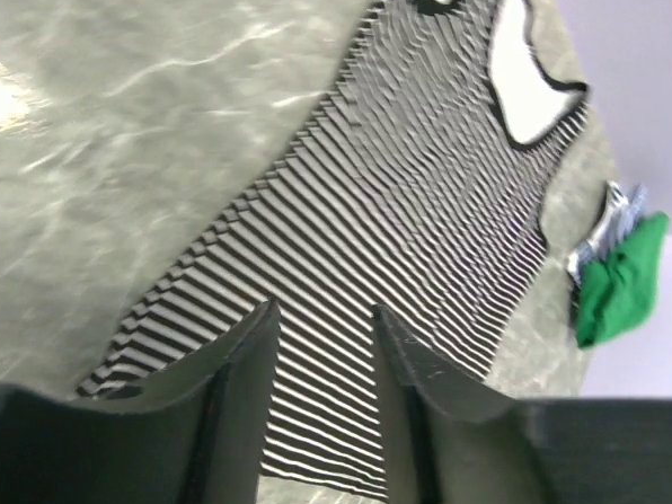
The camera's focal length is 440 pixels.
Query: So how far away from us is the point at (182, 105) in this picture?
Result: 257mm.
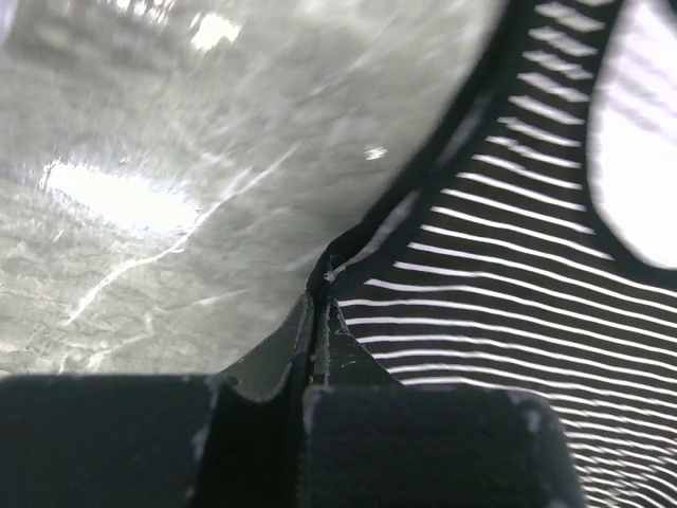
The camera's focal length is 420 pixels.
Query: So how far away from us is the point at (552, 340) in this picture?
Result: 243mm.
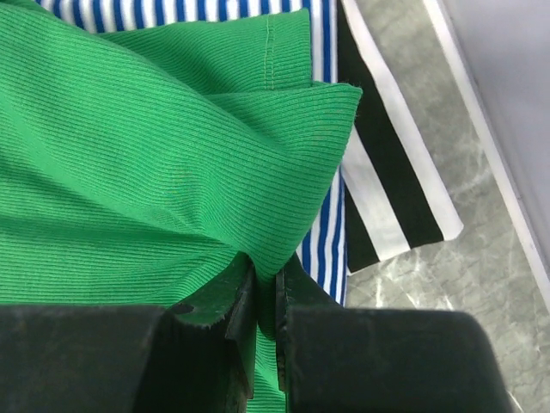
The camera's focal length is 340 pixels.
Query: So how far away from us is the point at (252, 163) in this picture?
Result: 117mm.
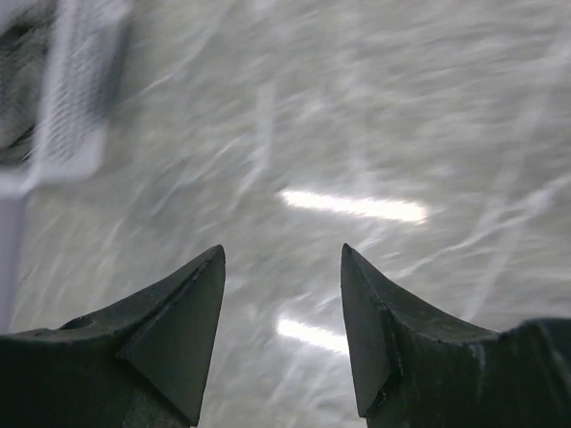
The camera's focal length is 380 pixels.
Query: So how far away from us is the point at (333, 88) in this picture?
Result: 373mm.
